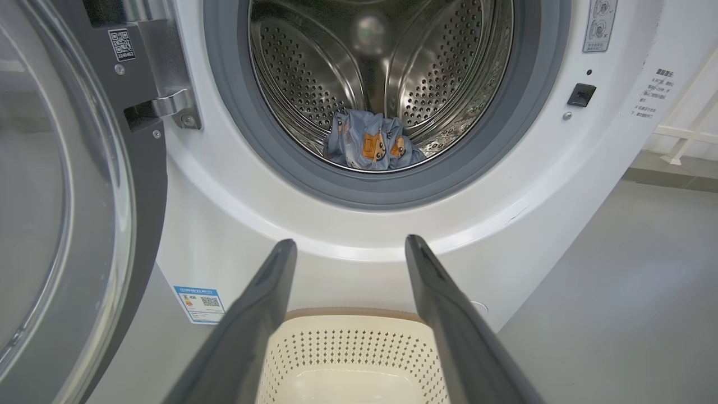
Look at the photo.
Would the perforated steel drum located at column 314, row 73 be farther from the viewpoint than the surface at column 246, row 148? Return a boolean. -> True
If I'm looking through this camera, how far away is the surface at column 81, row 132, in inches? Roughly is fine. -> About 6 in from the camera.
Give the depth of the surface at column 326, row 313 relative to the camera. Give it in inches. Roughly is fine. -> The depth is 16 in.
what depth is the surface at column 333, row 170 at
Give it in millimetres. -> I'd estimate 376 mm.
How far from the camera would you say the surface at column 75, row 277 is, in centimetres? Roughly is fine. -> 17 cm from the camera.
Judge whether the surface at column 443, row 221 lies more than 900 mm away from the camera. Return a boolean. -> False
